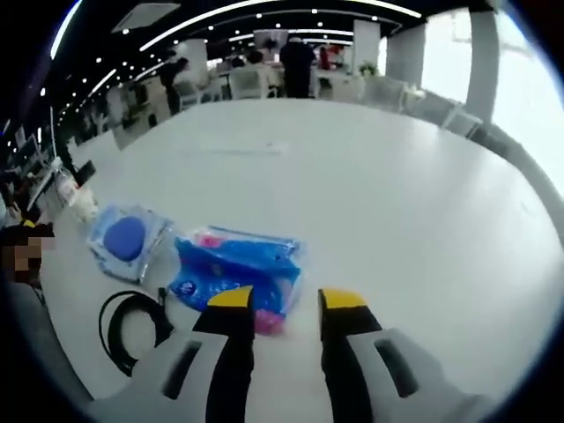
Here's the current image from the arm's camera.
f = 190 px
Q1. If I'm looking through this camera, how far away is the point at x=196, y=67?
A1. ~2100 mm

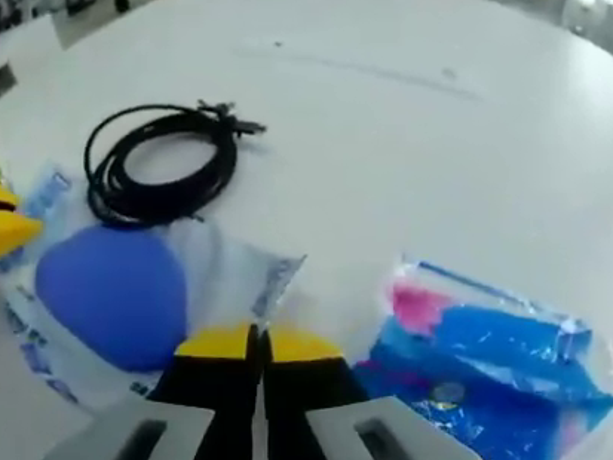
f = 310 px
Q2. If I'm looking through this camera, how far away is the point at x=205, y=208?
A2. ~187 mm

